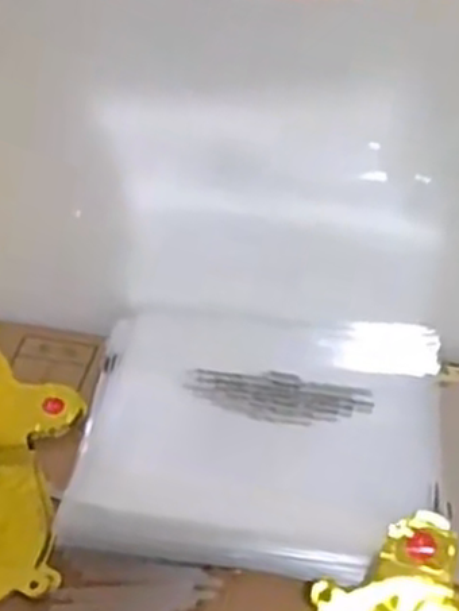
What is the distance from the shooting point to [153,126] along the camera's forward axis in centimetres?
61.3

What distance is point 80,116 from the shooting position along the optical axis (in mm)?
610

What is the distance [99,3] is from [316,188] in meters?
0.185

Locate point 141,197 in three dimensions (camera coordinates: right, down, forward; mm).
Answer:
(-59, -70, 643)

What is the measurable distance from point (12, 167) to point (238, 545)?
29.5 cm

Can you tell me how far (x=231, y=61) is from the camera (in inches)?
23.48

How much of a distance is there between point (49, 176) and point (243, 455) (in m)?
0.233

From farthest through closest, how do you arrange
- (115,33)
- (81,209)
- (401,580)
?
(81,209) > (115,33) > (401,580)

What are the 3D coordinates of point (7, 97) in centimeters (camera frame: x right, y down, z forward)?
(-13.7, -12.7, 60.4)

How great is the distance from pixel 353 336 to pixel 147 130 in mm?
210

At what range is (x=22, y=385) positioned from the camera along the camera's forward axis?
64.9 cm

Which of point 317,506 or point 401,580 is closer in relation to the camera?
point 401,580

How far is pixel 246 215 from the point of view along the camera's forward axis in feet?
2.165

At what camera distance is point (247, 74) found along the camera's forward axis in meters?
0.603

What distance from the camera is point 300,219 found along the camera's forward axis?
2.183 feet

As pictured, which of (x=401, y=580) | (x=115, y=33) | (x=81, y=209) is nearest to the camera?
(x=401, y=580)

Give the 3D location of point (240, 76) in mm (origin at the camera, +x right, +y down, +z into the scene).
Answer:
(7, -138, 603)

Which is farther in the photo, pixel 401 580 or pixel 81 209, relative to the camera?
pixel 81 209

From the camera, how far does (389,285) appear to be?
0.685 metres

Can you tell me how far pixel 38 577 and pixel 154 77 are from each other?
0.305 meters

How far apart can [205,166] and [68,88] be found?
3.95 inches

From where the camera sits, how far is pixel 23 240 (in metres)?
0.683

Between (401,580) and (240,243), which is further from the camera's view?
(240,243)
